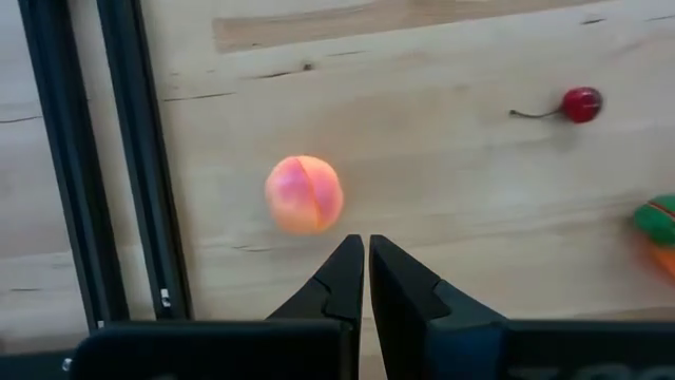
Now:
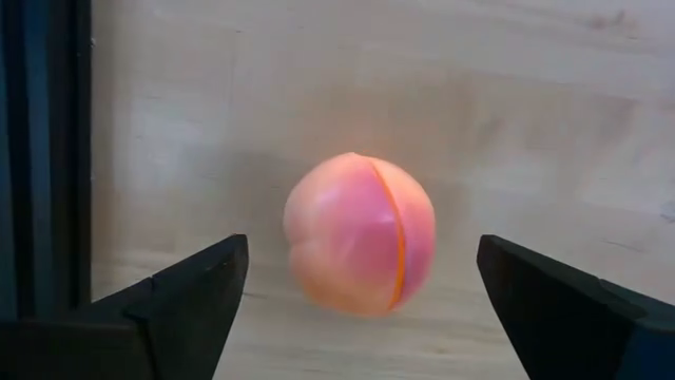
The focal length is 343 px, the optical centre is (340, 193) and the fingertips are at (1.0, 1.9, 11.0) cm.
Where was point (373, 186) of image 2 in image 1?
[298, 170]
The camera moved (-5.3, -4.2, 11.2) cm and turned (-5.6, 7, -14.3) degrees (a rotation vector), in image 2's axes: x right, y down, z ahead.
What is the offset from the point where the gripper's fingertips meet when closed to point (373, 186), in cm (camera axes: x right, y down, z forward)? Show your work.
Same point in image 1: (298, 170)
Lens distortion: small
Without the rotation = (298, 170) rotated by (5.6, -7, 14.3) degrees = (266, 120)
Shift in x = 266 - 373 = -107 px
Pixels from centre = 266 - 340 = -74 px
Depth = (focal length · move right - pixels from centre · move ahead) / shift = (343 · (-5.3) - (-74) · 11.2) / (-107) = (-1817.9 - (-828.8)) / (-107) = -989.1 / (-107) = 9.2 cm
Right of the camera = (x - centre x) · depth / focal length = (373 - 340) · 9.2 / 343 = 0.9 cm
Down from the camera = (y - centre y) · depth / focal length = (186 - 193) · 9.2 / 343 = -0.2 cm
From the fingertips = (right, down, depth) - fingertips = (0.9, -0.2, 9.2) - (1.0, 1.9, 11.0) = (-0.1, -2.1, -1.8) cm
Would closing now pinch that exact spot? no
